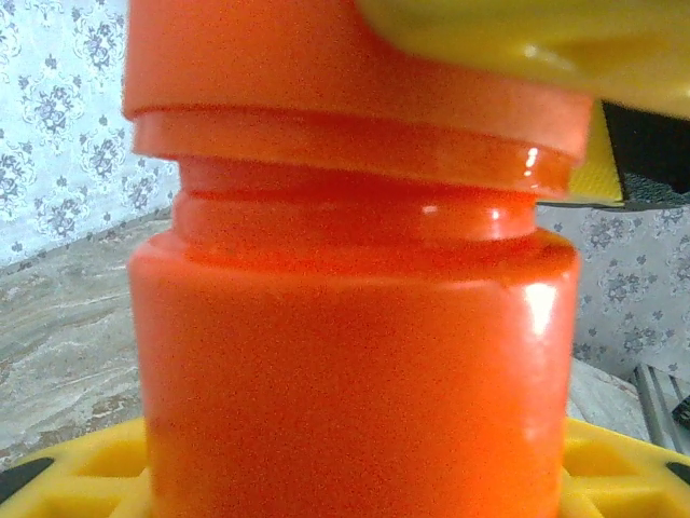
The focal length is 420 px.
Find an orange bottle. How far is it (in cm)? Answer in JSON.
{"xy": [353, 297], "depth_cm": 4.4}
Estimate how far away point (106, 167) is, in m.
0.536
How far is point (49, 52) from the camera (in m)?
0.422
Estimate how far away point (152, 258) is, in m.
0.052
